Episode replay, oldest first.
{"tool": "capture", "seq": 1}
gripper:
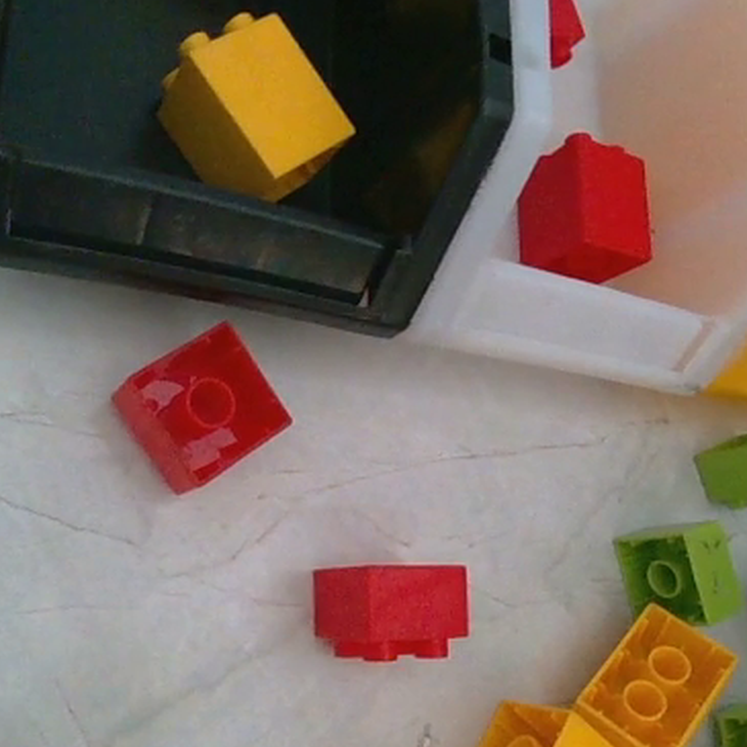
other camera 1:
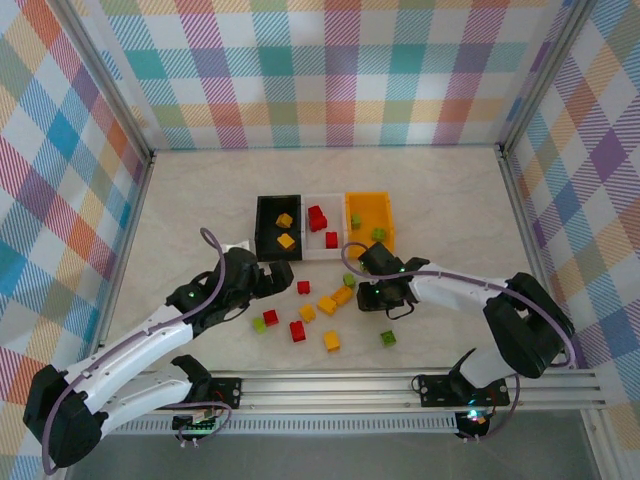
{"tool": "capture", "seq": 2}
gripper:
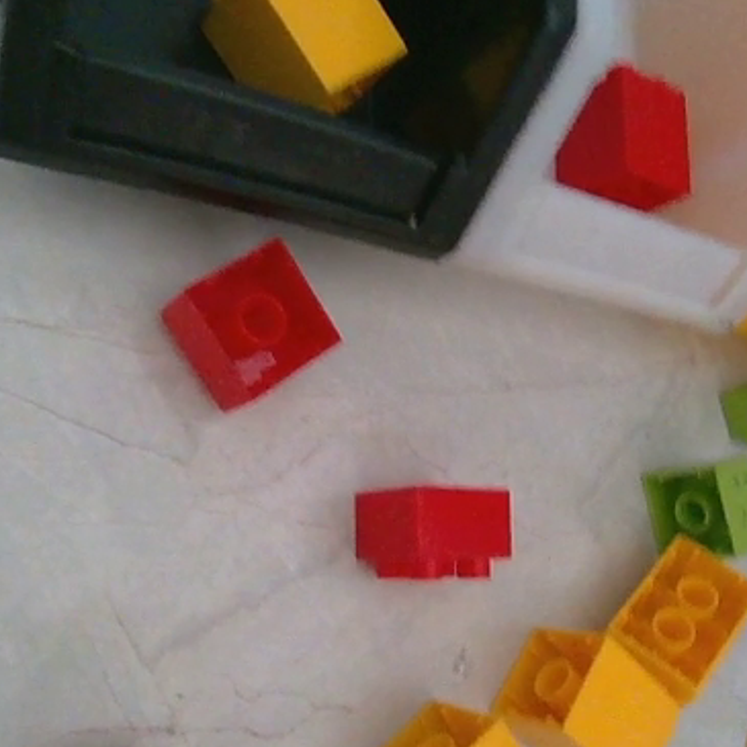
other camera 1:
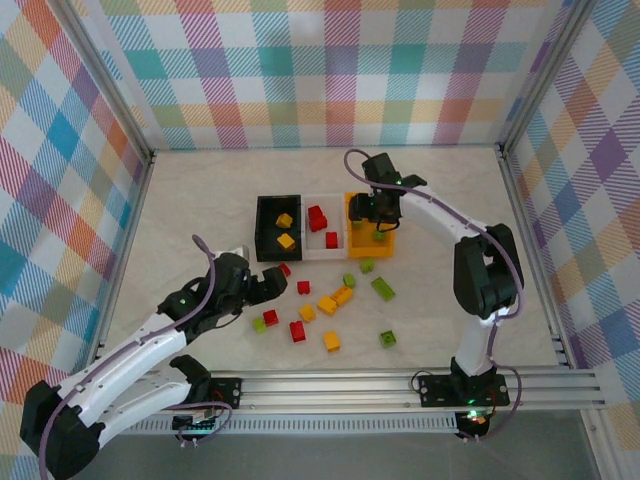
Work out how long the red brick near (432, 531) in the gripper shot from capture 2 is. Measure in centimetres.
Best guess, 4.3 centimetres.
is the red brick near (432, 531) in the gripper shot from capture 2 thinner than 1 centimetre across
no
